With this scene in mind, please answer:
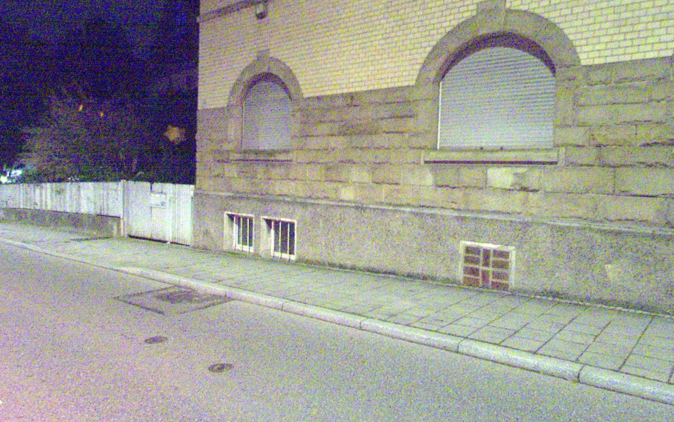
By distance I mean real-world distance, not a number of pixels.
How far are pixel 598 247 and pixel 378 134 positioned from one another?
342 centimetres

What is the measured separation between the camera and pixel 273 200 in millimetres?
9157

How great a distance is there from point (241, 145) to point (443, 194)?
4917mm

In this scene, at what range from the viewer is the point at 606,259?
18.0ft

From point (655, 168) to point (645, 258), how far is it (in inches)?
36.9

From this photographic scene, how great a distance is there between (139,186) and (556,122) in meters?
10.4

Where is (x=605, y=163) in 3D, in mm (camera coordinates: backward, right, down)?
(-5511, 3059, -519)

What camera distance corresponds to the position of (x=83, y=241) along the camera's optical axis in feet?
42.2

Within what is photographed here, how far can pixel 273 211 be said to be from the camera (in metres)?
9.15

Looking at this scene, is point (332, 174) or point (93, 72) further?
point (93, 72)

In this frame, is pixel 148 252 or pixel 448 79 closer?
pixel 448 79

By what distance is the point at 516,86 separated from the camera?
634cm

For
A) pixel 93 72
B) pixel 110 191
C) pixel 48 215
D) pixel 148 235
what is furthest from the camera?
pixel 93 72

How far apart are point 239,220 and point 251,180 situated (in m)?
1.07

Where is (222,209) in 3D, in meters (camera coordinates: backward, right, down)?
(-10.24, -2.42, -0.02)

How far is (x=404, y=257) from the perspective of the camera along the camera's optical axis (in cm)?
727

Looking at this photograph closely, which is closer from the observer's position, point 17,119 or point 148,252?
point 148,252

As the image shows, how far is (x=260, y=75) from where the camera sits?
955 centimetres

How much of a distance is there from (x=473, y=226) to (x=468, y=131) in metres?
1.32

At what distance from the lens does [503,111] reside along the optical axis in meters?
6.43

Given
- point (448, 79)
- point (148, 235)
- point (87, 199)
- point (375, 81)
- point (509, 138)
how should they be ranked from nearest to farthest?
point (509, 138) < point (448, 79) < point (375, 81) < point (148, 235) < point (87, 199)

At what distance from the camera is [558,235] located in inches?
228

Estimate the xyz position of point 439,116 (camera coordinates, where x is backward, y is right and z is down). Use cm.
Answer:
(-702, 149, -133)
